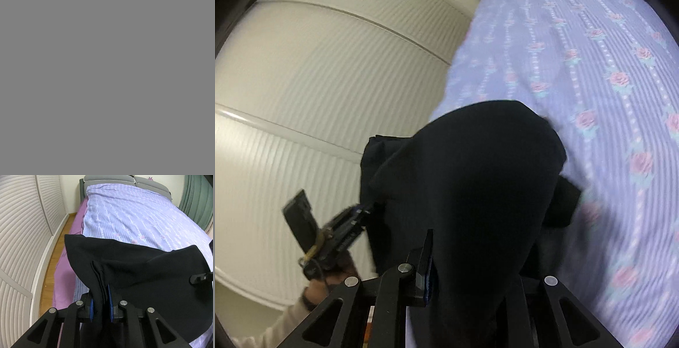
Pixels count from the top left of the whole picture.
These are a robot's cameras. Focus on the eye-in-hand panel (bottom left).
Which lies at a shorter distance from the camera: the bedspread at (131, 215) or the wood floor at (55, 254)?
The closer one is the bedspread.

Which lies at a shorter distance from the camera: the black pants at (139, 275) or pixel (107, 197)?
The closer one is the black pants at (139, 275).

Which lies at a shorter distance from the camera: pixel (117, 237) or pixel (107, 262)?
The closer one is pixel (107, 262).

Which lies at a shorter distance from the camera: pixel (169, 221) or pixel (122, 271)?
The closer one is pixel (122, 271).

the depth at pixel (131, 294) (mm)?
Its depth is about 138 millimetres.

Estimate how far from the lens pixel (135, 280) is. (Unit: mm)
Roughly 148 millimetres.

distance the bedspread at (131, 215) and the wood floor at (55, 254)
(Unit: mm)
Approximately 1060 millimetres.

